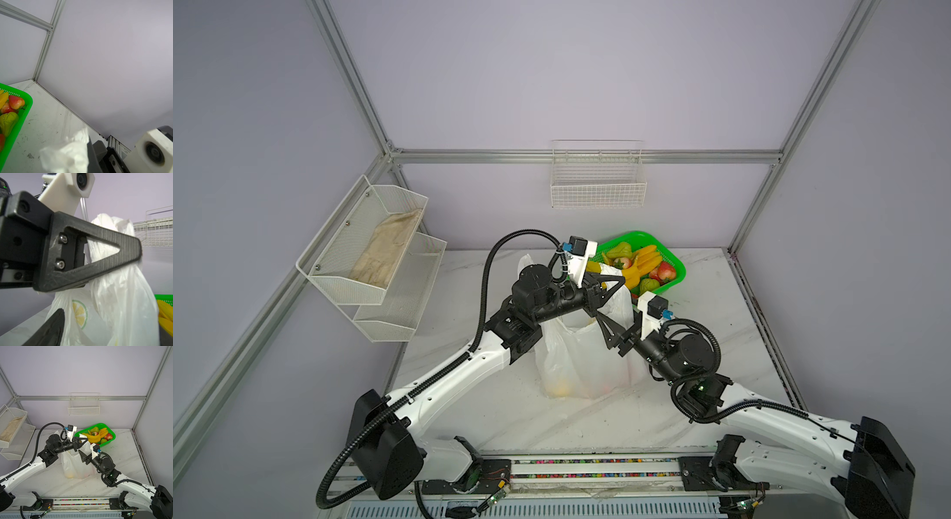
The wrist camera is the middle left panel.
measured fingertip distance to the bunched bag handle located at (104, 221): 8.1 cm
